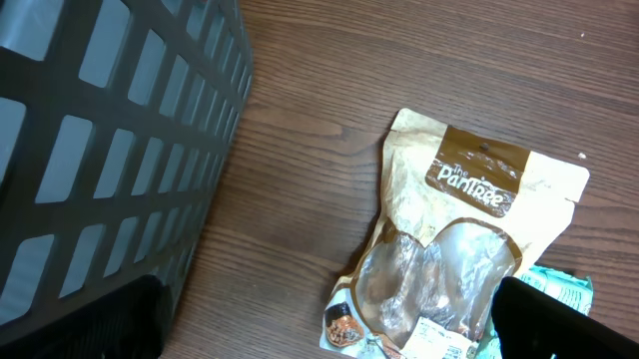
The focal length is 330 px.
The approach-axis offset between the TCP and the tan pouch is 17 cm.
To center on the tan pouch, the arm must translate right.
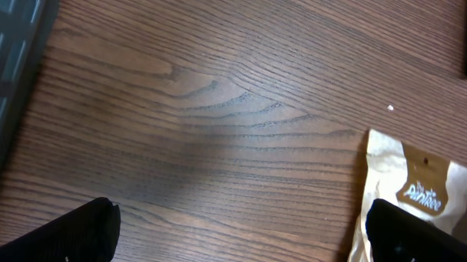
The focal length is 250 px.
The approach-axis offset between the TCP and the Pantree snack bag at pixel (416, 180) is 15 cm.
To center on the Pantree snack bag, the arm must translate right.
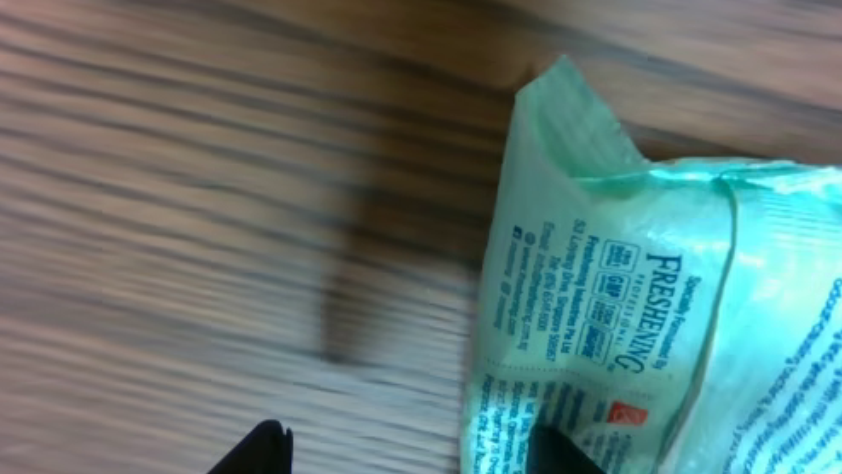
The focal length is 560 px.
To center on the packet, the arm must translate right.
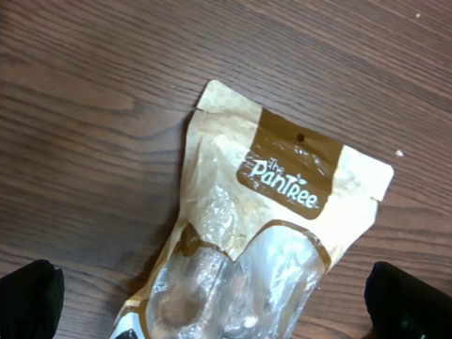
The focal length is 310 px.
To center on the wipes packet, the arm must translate right.
